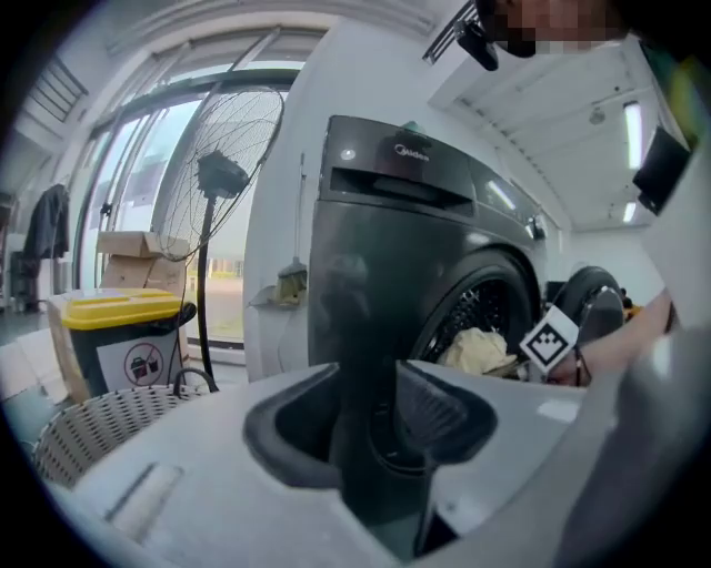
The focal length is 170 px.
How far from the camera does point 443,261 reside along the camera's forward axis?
0.185 metres

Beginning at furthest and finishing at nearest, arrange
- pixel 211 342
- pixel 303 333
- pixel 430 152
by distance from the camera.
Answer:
pixel 211 342, pixel 303 333, pixel 430 152

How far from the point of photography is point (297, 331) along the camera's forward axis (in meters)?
0.645

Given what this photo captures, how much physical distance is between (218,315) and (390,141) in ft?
4.841

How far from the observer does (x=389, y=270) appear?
16.6 cm

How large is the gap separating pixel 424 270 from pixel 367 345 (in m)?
0.101

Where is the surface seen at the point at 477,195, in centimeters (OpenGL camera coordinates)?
(16.9, 12.7, -20.3)

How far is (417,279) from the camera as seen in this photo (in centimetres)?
17.4

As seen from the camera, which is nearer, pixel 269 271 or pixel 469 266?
pixel 469 266

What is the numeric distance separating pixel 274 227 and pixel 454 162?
846mm

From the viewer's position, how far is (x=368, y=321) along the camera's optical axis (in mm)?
163

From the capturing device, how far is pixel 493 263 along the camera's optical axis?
22.5 cm

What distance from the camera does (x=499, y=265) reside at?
0.763 ft

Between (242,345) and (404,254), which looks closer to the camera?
(404,254)

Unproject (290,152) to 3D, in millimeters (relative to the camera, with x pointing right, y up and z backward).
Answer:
(-420, 762, -798)

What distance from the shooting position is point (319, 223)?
0.487ft

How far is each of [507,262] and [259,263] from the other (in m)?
0.950

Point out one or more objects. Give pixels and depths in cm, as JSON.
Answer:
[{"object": "washing machine", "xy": [378, 255], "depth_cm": 16.2}, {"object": "standing fan", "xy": [222, 165], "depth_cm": 46.8}]
